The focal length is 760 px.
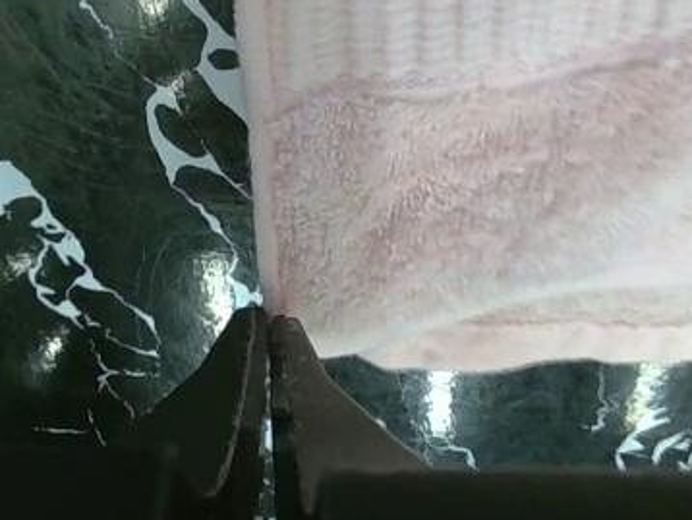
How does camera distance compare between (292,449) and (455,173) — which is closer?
(292,449)

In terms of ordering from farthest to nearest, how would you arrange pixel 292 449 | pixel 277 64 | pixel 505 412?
pixel 505 412 > pixel 277 64 > pixel 292 449

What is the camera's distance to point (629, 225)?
163mm

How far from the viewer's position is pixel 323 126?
14.4 cm

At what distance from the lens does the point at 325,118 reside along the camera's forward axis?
14.3 cm

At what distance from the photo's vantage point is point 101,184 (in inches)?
6.43

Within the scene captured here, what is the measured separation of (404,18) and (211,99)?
43 millimetres

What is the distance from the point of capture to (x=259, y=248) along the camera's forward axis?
162 millimetres

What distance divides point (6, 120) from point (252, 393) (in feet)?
0.296

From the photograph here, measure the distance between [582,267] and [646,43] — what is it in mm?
51

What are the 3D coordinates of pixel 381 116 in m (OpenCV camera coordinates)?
(0.007, -0.027, 0.145)

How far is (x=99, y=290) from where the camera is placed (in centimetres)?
18.5

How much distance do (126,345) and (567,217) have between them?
0.116 meters

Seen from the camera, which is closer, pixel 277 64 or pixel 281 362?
pixel 281 362

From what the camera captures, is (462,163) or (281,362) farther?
(462,163)

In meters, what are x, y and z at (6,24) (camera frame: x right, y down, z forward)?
(-0.065, -0.045, 0.138)

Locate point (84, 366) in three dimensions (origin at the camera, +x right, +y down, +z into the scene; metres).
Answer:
(-0.073, 0.029, 0.204)

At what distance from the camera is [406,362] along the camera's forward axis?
7.60 inches

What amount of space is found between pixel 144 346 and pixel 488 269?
0.093 m

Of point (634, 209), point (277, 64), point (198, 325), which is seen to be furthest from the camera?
point (198, 325)

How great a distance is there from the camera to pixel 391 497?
3.4 centimetres

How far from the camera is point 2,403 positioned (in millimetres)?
214
